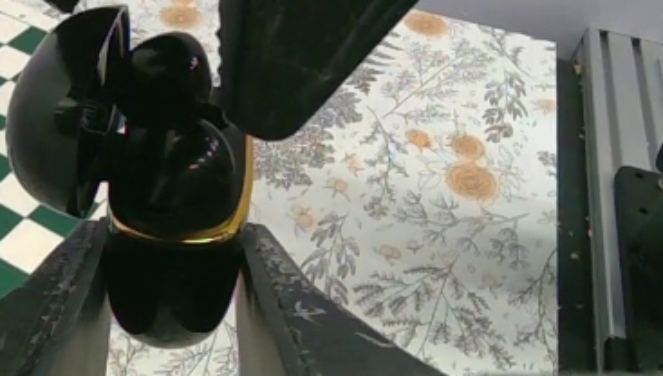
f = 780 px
- The point at 649,138 is how far from the camera?
1. 193cm
2. 117cm
3. 71cm
4. 43cm
- 3.
- In three-dimensional space, how far apart are the point at 116,253 and the point at 82,208? A rough figure will do.
- 1cm
- Depth estimate for the point at 378,120, please.
1. 66cm
2. 31cm
3. 296cm
4. 140cm
- 1.
- Which is at less depth: the point at 369,60 or the point at 82,208?
1. the point at 82,208
2. the point at 369,60
- 1.
- I'd like to know which is nearer the camera: the point at 35,11 or the point at 73,346.
1. the point at 35,11
2. the point at 73,346
- 2.
- How far off is the point at 116,253 from whoever took this picture?
1. 12cm
2. 7cm
3. 4cm
- 1.
